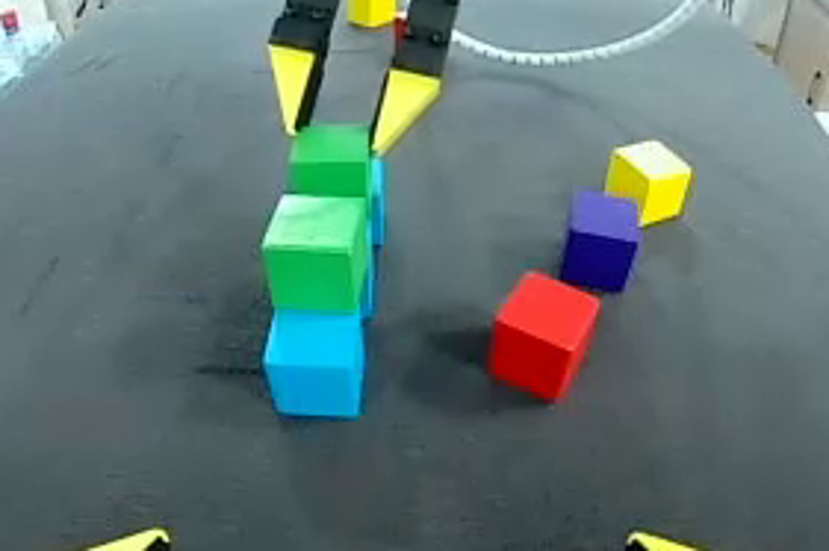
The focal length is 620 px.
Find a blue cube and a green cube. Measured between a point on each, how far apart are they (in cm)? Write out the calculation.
Blue cube: at (317, 349), depth ≈ 20.5 cm
Green cube: at (317, 246), depth ≈ 19.7 cm
Difference across the image ≈ 3.3 cm
Depth difference = 20.5 − 19.7 = 0.8 cm
Straight-line distance = √(difference across the image² + depth difference²) = √(3.3² + 0.8²) = 3.4 cm
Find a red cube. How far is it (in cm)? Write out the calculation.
Pixel: (547, 319)
Edge pixels: (518, 388), (562, 285)
Span in the image = √((562 − 518)² + (388 − 285)²) = 112 px
True span ≈ 4.1 cm
Depth = focal length × true span / span in the image = 620 × 4.1 / 112 = 22.7 cm
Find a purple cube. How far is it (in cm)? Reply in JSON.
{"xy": [606, 222], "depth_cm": 25.0}
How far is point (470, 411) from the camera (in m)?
0.224
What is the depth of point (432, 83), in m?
0.235
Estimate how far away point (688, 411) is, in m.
0.221
